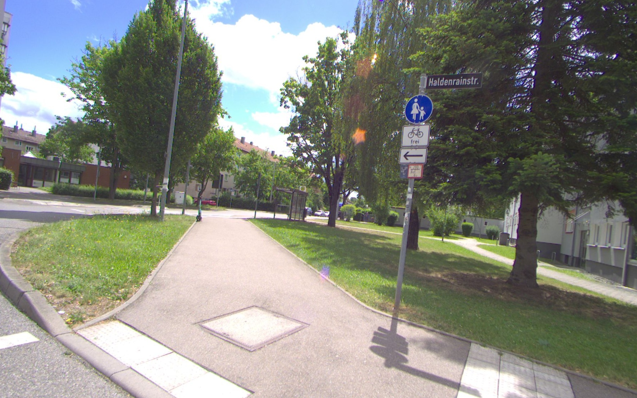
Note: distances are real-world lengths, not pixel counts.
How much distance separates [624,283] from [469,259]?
5.58m

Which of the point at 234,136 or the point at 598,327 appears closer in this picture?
the point at 598,327

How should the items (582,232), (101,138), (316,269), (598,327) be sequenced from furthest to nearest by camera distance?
(101,138) > (582,232) > (316,269) > (598,327)

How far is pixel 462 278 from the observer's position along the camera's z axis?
9524 millimetres

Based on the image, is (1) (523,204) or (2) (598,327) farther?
(1) (523,204)

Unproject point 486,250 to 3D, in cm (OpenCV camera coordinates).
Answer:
(1267, 375, 2652)

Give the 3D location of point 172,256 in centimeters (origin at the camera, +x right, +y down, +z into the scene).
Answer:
(-294, 112, 727)

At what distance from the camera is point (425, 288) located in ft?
22.6

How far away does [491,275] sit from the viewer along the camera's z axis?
36.6 feet

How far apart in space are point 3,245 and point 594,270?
21927 mm

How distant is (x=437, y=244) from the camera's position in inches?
970

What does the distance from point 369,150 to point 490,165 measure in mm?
10574

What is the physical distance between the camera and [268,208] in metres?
66.9

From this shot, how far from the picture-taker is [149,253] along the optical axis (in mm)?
6831

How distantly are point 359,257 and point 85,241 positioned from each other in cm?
698

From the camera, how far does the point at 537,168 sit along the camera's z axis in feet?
18.2

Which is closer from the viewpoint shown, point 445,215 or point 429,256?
point 429,256

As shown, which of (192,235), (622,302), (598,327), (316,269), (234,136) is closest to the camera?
(598,327)

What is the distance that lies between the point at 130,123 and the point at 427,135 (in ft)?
48.6

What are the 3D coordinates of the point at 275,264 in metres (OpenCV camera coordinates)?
(-0.91, 1.34, 7.54)

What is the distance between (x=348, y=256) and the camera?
10550mm

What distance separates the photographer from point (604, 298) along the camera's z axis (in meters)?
9.26

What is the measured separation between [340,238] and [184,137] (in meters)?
8.79
